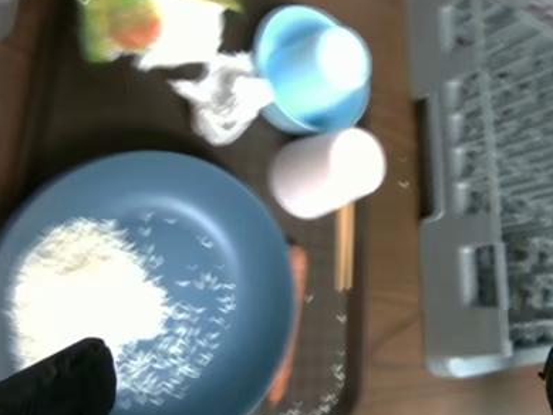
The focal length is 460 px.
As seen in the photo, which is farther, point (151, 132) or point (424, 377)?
point (424, 377)

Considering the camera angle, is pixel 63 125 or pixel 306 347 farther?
pixel 306 347

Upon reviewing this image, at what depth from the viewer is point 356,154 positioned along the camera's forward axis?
0.38m

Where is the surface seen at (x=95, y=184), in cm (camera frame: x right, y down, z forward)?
(-12.7, -1.7, 34.6)

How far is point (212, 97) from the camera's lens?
0.38 m

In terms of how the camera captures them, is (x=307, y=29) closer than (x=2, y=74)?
No

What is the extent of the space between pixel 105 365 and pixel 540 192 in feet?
2.22

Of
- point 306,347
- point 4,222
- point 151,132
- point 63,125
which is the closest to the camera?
point 4,222

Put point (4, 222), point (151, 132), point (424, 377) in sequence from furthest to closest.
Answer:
point (424, 377), point (151, 132), point (4, 222)

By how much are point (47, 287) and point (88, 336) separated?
0.142 ft

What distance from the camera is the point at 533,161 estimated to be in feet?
2.07

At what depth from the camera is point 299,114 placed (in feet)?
1.33

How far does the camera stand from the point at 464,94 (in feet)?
1.60

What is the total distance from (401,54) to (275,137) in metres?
0.23

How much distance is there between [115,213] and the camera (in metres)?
0.36

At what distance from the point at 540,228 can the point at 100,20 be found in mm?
594

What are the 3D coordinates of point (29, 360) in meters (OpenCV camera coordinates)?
(-0.154, 0.096, 0.310)

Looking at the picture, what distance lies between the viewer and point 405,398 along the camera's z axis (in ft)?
1.55

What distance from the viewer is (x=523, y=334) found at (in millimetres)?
559

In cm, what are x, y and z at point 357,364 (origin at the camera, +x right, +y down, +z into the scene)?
(8.0, 15.5, 44.9)

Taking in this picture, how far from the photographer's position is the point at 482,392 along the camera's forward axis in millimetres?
534

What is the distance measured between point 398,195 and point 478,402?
0.876 feet

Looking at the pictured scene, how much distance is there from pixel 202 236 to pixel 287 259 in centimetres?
7.2
